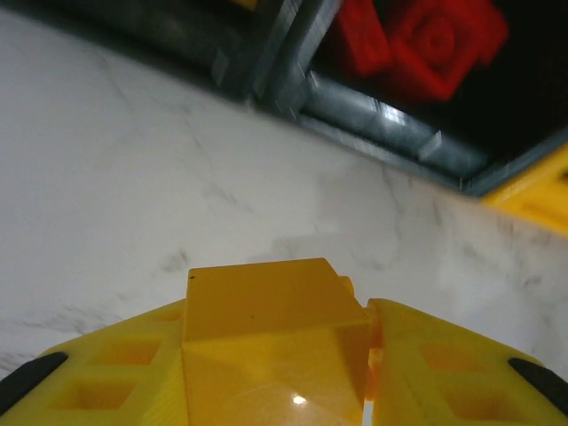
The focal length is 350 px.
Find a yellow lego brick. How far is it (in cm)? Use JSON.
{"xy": [277, 335], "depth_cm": 6.8}
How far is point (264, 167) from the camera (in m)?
0.17
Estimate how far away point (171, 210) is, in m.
0.16
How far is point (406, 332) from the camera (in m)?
0.07
